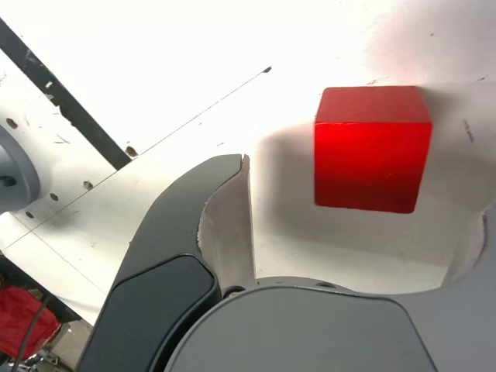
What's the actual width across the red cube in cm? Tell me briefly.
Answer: I'd say 3.7 cm.
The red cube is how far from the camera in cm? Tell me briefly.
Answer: The camera is 10.3 cm from the red cube.
